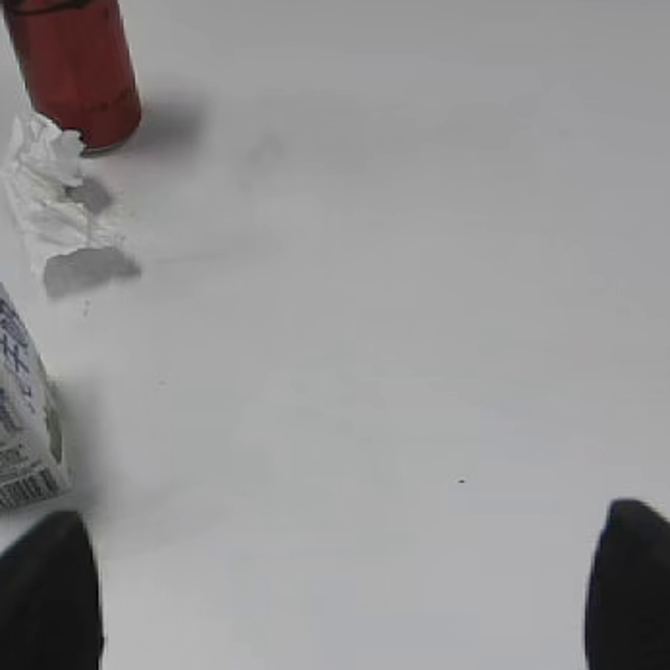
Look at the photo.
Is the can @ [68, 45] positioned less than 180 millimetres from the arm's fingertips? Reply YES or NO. NO.
